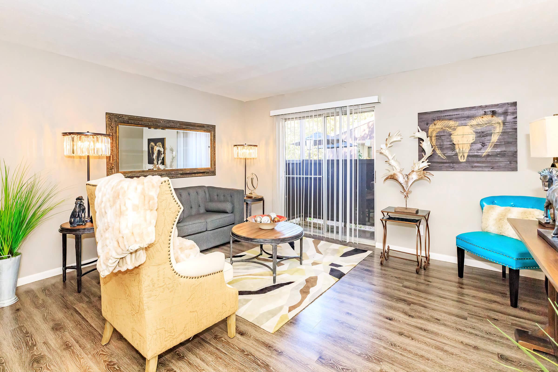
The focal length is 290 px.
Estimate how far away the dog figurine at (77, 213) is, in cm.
311.3
